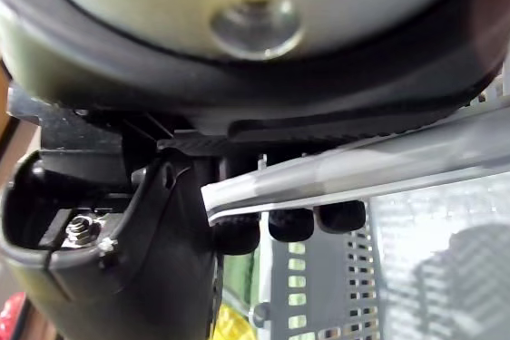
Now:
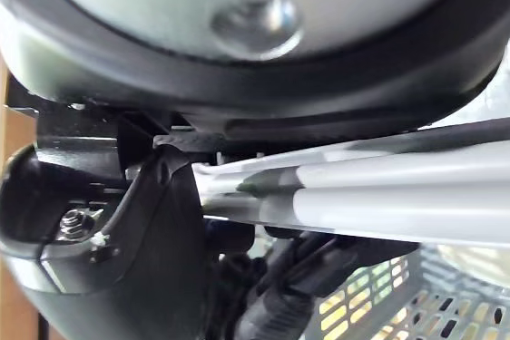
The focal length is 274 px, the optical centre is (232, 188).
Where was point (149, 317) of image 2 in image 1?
on the gripper
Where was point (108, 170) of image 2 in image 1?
moved
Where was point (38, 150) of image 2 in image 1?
moved
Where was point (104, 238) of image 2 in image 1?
moved
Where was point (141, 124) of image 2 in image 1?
on the gripper
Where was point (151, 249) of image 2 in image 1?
on the gripper
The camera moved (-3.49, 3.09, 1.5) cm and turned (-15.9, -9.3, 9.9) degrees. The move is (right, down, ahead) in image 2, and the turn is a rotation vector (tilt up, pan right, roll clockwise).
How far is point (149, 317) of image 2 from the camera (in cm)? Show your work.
In image 1: it moves with the camera, so can't triangulate
Depth ≈ 6.7 cm
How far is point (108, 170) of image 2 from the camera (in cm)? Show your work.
In image 1: it moved, so can't triangulate
Depth ≈ 6.0 cm
